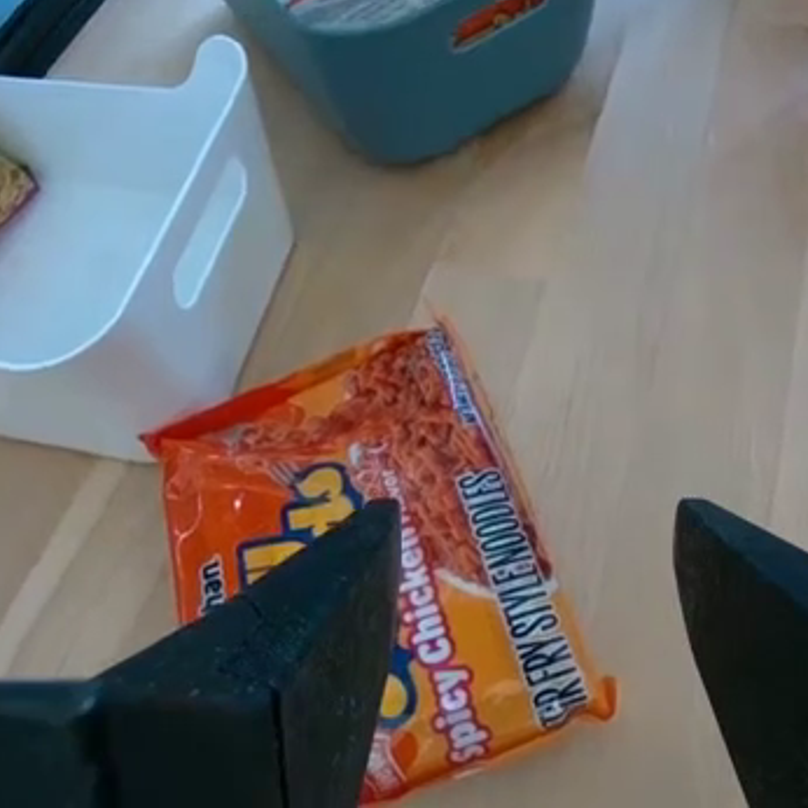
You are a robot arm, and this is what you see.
(1) Measured horizontally, which side edge of the photo is a longer distance from the white bin at (54, 302): left or right?
[1] right
[2] left
Solution: 1
(2) To keep clear of the red glossy plastic ramen packet at (367, 430), should the operator jog the gripper to the right or left, as seen in the camera image?
[1] left
[2] right
Solution: 2
(3) Suppose the picture is shown in a mirror. Does the white bin at (54, 302) then appear on the right?
[1] yes
[2] no
Solution: 1
